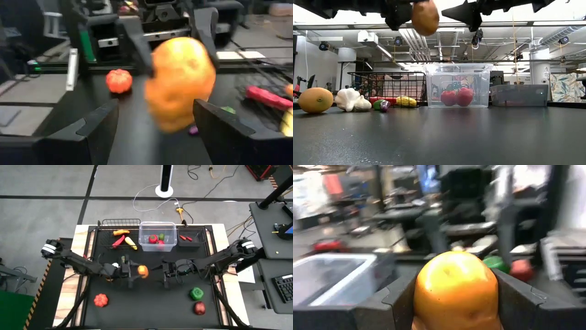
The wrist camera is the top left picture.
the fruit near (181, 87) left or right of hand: right
